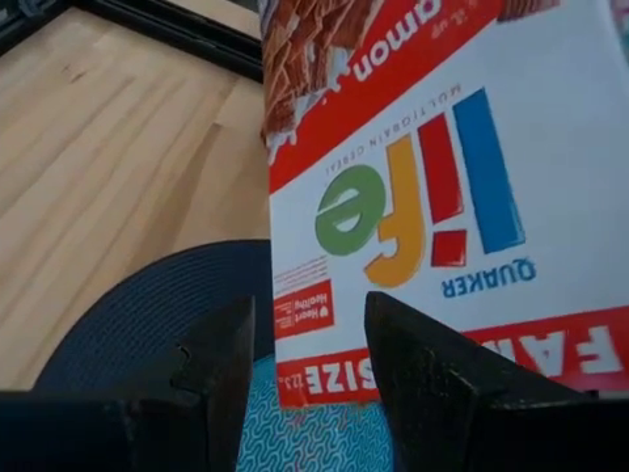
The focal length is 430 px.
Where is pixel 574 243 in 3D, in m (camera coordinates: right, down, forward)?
(0.084, 0.002, 0.145)

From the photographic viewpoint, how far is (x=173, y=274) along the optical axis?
37.0 cm

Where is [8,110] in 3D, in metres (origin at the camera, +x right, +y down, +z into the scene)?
(-0.319, -0.131, 0.414)

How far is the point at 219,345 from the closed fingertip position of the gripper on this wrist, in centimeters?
4.1

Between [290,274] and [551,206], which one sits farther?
[290,274]

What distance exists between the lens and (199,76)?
0.560 m

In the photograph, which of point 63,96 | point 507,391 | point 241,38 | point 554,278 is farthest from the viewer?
point 241,38

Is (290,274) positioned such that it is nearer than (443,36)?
No

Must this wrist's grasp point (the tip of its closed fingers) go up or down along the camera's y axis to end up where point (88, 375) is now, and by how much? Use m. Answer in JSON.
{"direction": "down", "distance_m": 0.083}

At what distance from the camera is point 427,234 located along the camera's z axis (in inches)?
7.22

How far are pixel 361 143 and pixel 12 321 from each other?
28.8 centimetres

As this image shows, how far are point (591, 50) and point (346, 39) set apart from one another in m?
0.125

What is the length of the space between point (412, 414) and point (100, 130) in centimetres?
46.6

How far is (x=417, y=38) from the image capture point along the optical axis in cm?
20.5

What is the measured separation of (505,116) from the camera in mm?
170

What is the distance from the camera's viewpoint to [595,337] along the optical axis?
0.446 ft

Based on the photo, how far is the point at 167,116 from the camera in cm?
49.2

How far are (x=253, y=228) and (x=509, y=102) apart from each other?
30.5 cm

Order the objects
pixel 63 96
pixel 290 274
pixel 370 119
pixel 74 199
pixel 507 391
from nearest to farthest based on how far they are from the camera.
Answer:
1. pixel 507 391
2. pixel 370 119
3. pixel 290 274
4. pixel 74 199
5. pixel 63 96

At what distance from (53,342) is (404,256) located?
273 mm

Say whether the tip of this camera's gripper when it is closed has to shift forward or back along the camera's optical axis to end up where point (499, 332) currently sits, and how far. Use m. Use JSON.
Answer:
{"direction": "forward", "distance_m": 0.045}

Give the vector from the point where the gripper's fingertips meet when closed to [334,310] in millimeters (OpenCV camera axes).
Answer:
(10, 17, 104)

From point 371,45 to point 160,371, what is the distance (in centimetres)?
21.0

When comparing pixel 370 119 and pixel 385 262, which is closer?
pixel 385 262

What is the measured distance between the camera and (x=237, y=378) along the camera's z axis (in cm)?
8.2

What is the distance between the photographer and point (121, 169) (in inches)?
16.62

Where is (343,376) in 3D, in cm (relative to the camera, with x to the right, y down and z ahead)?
(1.4, 6.7, 20.2)
